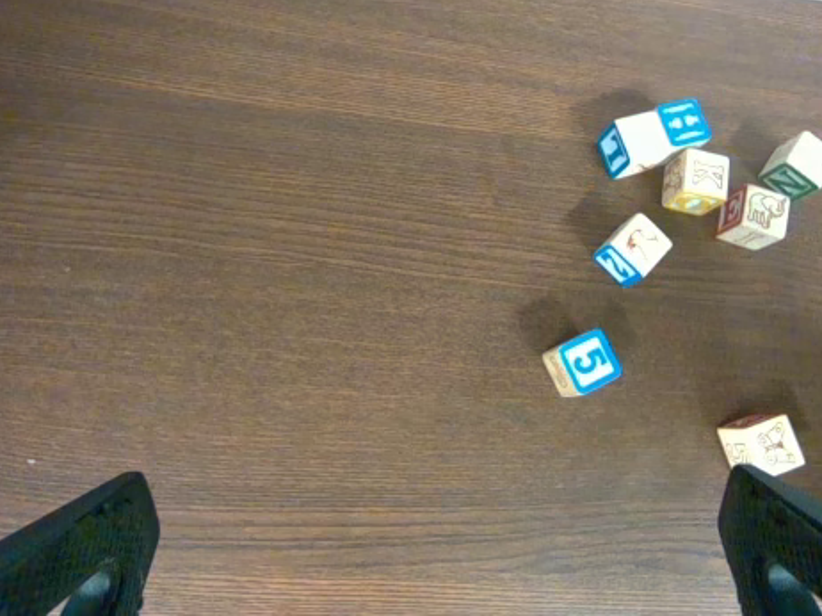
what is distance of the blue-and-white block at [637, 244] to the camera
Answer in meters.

Roughly 0.354 m.

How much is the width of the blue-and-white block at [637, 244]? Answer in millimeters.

Roughly 41 mm.

